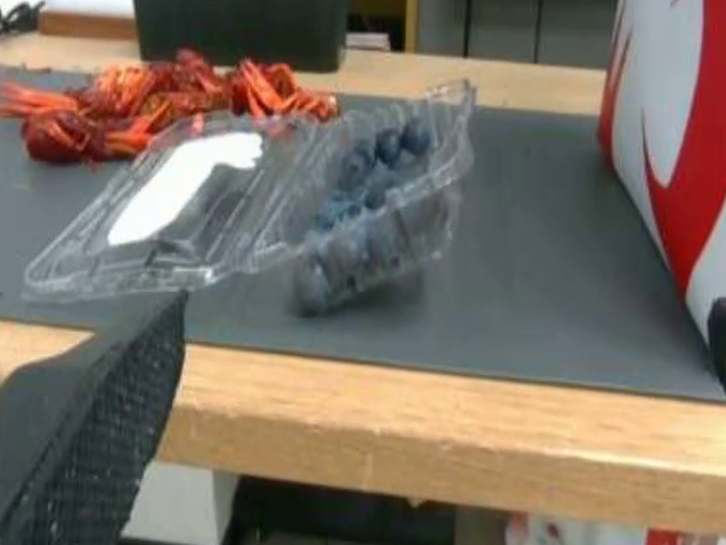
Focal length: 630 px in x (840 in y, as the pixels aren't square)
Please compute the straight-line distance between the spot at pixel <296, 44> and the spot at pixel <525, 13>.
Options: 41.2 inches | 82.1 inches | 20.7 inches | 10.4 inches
82.1 inches
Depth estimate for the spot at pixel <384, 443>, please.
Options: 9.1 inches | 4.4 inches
9.1 inches
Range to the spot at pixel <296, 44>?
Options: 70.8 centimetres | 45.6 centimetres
70.8 centimetres
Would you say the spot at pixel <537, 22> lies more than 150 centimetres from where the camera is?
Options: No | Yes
Yes
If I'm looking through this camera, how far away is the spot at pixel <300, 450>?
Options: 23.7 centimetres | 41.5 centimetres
23.7 centimetres
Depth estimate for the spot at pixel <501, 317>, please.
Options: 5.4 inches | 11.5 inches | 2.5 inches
11.5 inches
